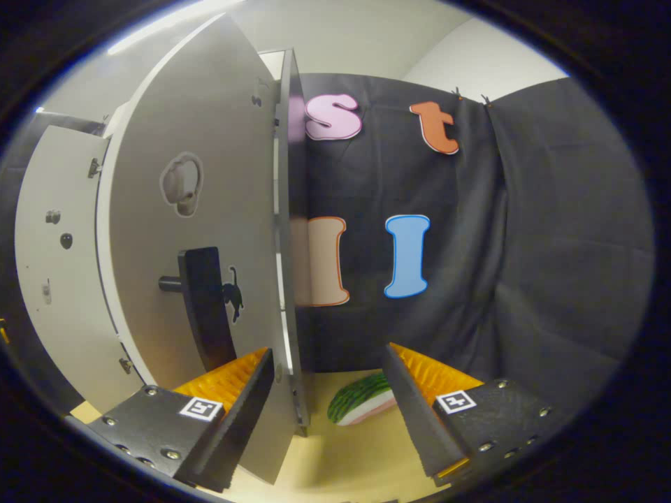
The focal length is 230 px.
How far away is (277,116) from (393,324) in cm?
75.4

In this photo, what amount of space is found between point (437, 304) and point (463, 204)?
0.413 meters

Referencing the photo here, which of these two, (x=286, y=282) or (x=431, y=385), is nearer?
(x=431, y=385)

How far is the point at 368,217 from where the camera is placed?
673mm

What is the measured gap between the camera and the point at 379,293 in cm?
70.9

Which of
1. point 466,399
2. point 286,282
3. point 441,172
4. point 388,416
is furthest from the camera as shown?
point 441,172

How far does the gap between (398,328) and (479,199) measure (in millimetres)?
614

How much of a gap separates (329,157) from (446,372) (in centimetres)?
67.8

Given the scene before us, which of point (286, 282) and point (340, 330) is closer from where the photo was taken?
point (286, 282)

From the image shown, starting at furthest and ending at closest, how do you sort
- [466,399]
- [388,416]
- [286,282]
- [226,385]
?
[388,416], [286,282], [226,385], [466,399]

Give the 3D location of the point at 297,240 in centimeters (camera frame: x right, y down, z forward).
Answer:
(-6.6, -2.1, 38.5)

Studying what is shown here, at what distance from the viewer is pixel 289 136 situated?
1.015ft

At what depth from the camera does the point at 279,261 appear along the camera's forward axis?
1.052 ft

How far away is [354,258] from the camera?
0.686 meters

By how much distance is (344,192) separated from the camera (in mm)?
655

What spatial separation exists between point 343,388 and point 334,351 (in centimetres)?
18.5

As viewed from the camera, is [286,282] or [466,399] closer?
[466,399]

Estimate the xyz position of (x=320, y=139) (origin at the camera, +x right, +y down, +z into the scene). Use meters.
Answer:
(-0.042, -0.401, 0.625)

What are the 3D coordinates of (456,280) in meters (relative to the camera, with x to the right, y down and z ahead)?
(0.436, 0.115, 0.720)

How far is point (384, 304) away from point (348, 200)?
0.399 metres

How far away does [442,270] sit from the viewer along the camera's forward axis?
0.713m

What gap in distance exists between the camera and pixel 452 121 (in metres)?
0.660

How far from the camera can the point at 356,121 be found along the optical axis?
63.1 cm
